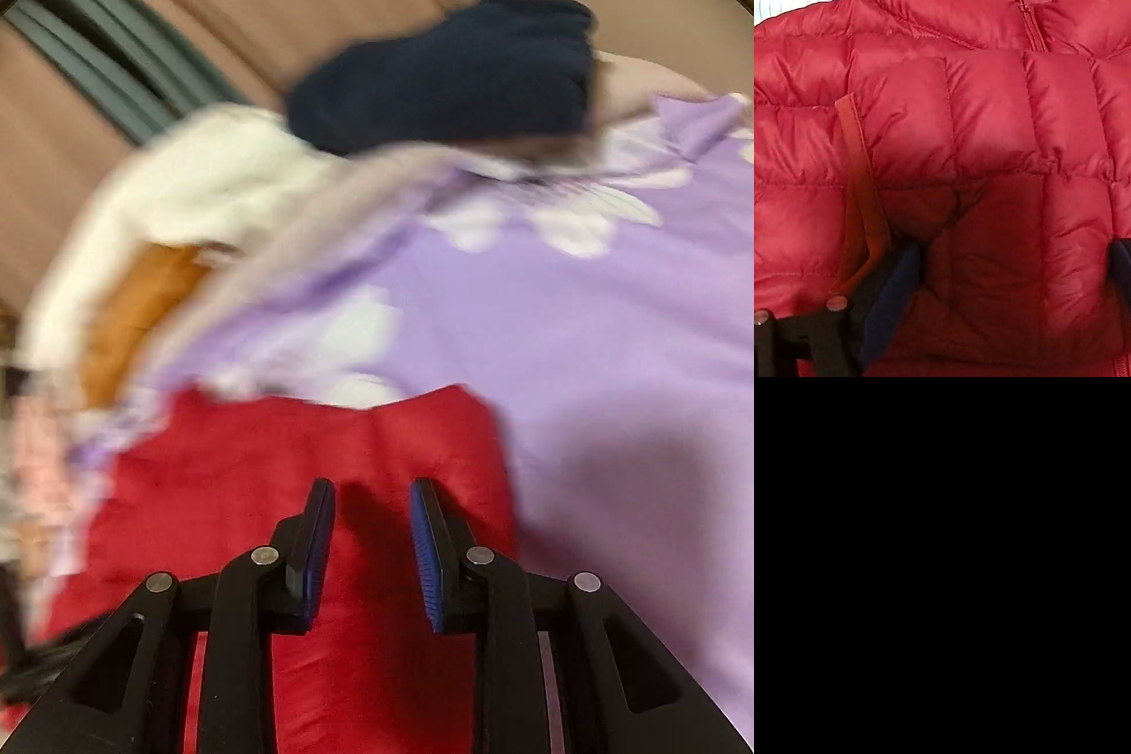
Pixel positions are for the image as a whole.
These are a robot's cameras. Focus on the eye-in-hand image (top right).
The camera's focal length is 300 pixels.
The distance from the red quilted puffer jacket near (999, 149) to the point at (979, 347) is 73 millimeters.
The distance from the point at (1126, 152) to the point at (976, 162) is 66 millimeters.
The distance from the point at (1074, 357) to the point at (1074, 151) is 82 millimeters.
